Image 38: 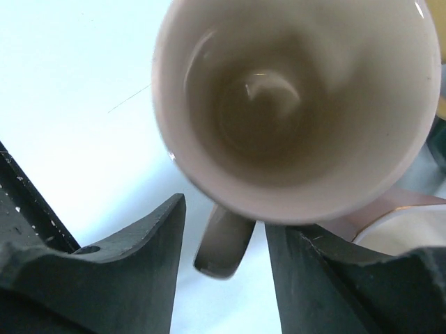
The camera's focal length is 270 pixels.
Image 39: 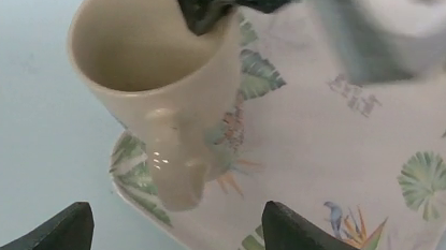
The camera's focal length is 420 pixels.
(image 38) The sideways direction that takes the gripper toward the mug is right.
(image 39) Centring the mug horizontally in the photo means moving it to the right.
